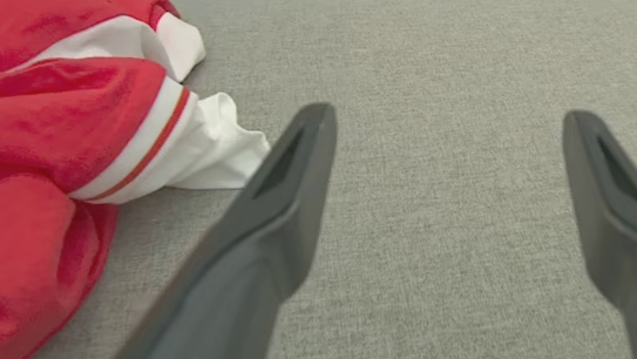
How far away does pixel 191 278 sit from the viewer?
0.248 ft

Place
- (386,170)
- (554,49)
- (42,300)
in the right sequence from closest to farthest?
(42,300) → (386,170) → (554,49)

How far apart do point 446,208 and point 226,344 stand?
179 millimetres

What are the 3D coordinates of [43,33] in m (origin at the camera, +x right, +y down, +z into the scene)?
(-0.103, -0.056, 0.231)

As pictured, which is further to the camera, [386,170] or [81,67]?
[386,170]

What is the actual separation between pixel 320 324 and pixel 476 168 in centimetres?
9.7

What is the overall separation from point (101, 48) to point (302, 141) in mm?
185

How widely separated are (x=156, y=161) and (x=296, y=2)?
0.732 ft

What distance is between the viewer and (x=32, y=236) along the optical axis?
0.612 feet

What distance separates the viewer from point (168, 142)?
21.6 cm

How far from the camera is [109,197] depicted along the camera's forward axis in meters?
0.217

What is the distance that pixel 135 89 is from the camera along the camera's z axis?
0.206 metres

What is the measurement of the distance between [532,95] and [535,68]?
28 mm

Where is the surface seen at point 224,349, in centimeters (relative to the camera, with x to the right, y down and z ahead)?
(-1.0, 1.9, 7.0)

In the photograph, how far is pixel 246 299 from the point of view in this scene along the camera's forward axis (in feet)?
0.247

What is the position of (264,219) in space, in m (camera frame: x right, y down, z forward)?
(-0.007, 0.005, 0.081)

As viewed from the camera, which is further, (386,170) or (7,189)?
(386,170)

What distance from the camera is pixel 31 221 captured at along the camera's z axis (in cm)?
18.9

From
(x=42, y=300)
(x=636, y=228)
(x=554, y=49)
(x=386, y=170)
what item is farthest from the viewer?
(x=554, y=49)

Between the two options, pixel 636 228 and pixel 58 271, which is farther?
pixel 58 271

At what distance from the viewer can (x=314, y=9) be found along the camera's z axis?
389 mm

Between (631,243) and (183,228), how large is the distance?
0.198 meters

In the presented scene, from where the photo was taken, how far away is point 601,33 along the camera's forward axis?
1.101 ft
